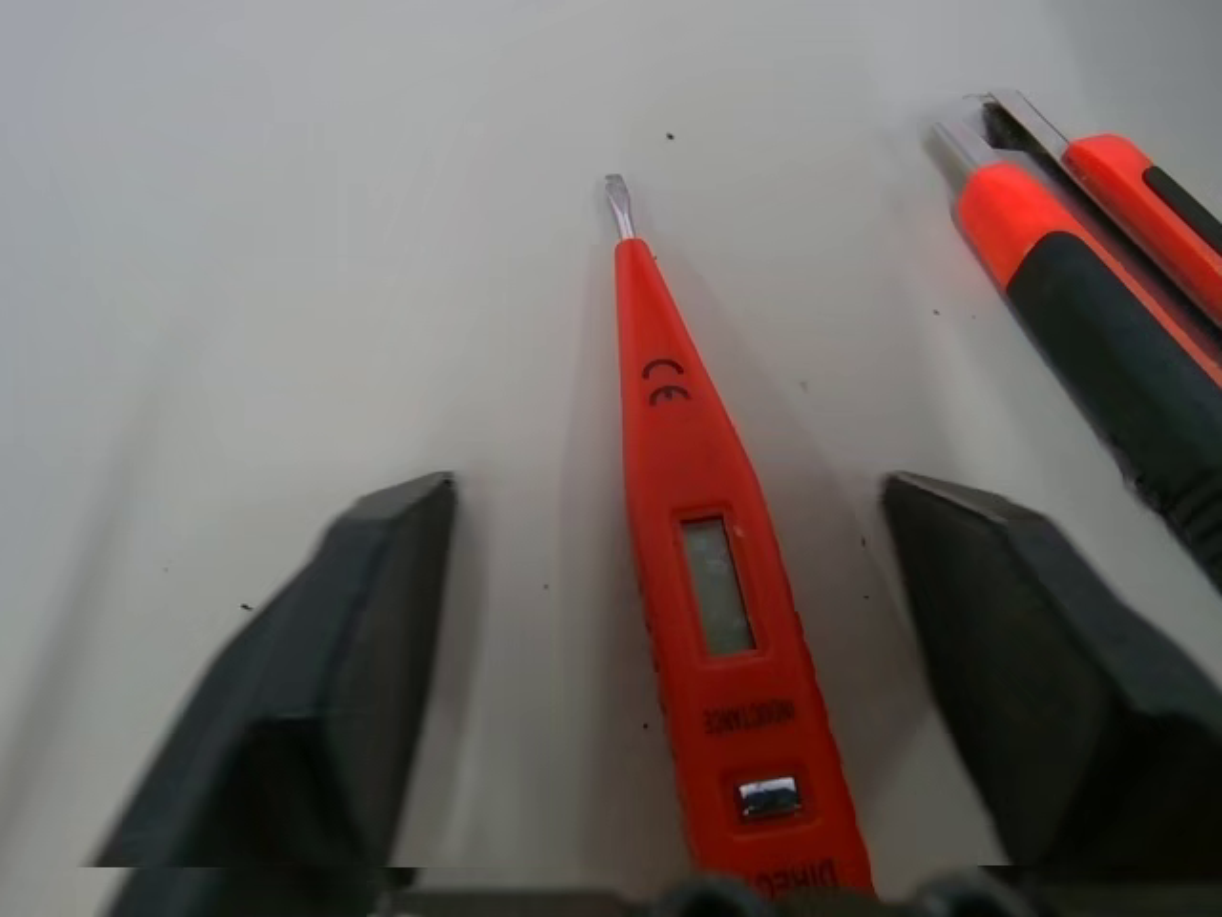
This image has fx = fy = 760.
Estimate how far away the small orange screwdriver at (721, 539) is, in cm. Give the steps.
Real size ≈ 1.8 cm
Edge pixels: (634, 564), (774, 525)
Apparent size = √((774 - 634)² + (564 - 525)²) = 145 px
Depth = focal length · real size / apparent size = 760 · 1.8 / 145 = 9.4 cm
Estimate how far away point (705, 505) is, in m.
0.094
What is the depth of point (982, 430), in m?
0.110
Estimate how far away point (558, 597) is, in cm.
10.0
